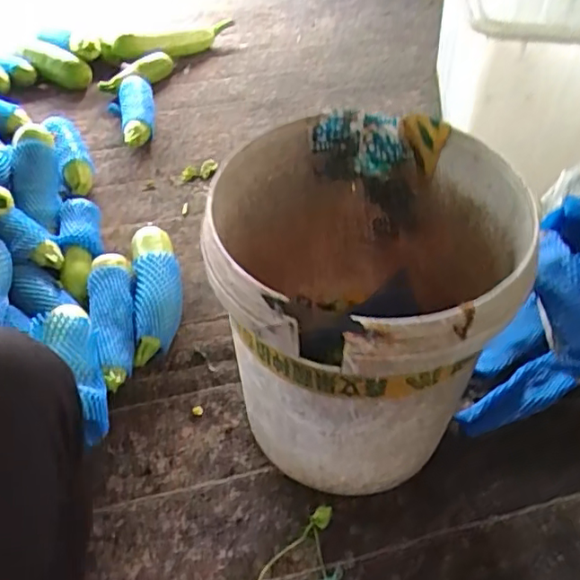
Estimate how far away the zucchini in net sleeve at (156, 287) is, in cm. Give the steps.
Endpoints: (149, 225), (153, 357)
Real span ≈ 20.6 cm
Span in the image = √((153 − 149)² + (357 − 225)²) = 132 px
Focal length ≈ 590 px
Depth = focal length × real span / span in the image = 590 × 20.6 / 132 = 92.1 cm
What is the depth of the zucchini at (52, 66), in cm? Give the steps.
Endpoints: (21, 52), (91, 81)
Real span ≈ 18.0 cm
Span in the image = √((91 − 21)² + (81 − 52)²) = 76 px
Depth = focal length × real span / span in the image = 590 × 18.0 / 76 = 139.7 cm
